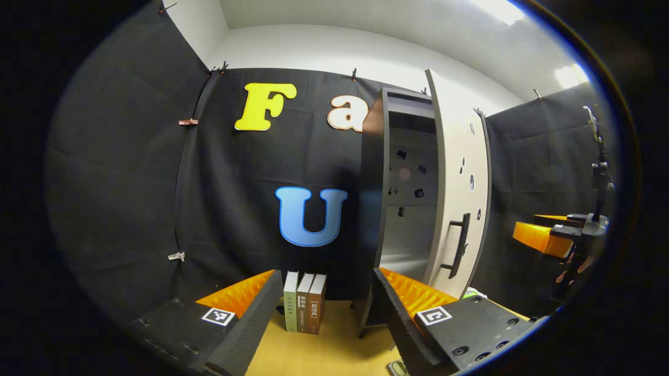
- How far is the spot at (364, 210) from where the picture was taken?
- I'd say 66.0 cm.
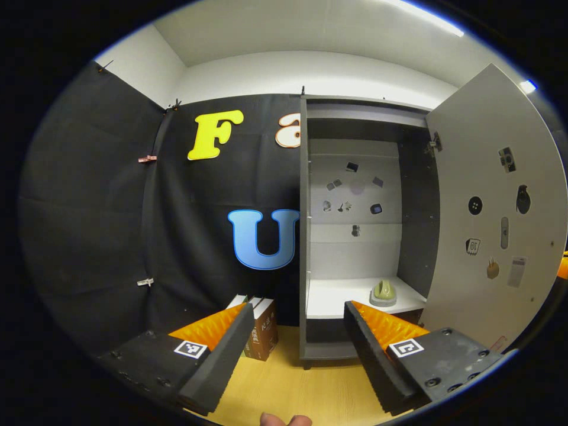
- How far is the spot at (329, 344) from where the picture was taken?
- I'd say 45.5 cm.
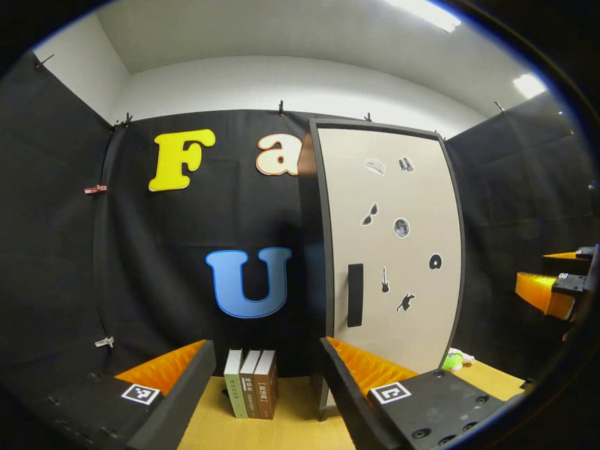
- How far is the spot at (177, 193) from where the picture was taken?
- I'd say 78.5 cm.
